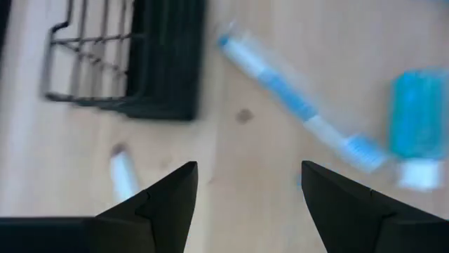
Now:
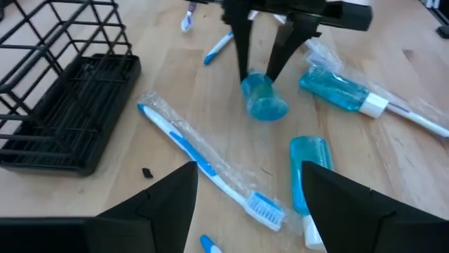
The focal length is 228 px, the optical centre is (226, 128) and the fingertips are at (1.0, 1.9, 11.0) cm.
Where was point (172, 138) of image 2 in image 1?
[262, 81]
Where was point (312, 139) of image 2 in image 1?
[426, 76]
